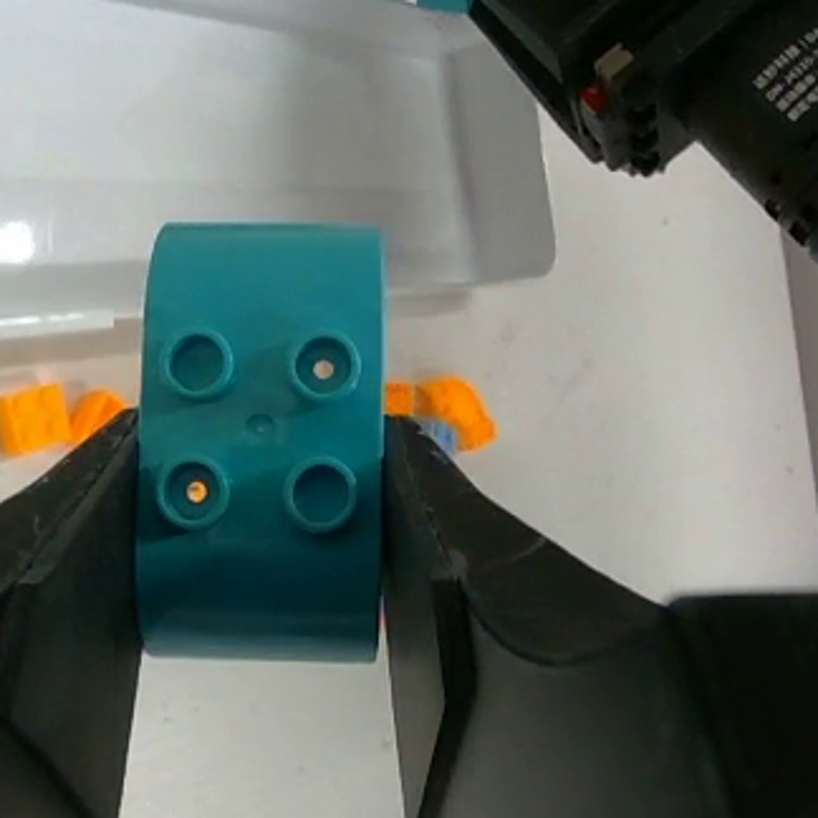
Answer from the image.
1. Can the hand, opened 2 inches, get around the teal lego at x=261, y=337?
yes
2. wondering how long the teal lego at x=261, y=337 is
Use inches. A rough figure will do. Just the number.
2
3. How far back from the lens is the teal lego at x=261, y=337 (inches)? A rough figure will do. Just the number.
5
